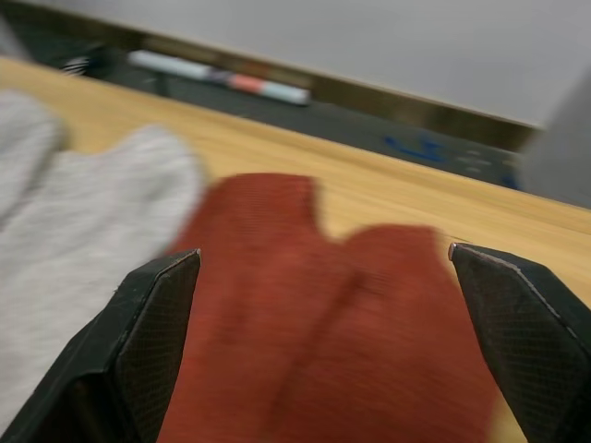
Tell me the distance from the viewpoint to the spot at (x=336, y=165). -> 22.5cm
how far between the spot at (x=547, y=376) and the spot at (x=36, y=220) -> 23.9cm
From the spot at (x=557, y=290), how far is the spot at (x=110, y=312)? -> 8.5cm
How much more distant than the spot at (x=557, y=290) is the spot at (x=409, y=176)? -> 15.0cm
